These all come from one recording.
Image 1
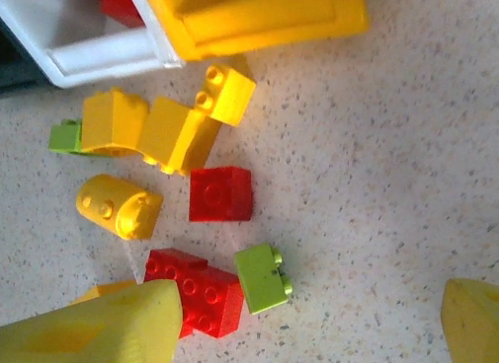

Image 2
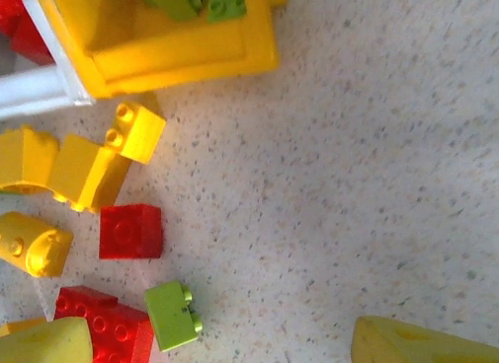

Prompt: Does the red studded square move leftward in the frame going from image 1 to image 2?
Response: yes

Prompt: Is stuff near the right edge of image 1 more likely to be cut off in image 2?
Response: no

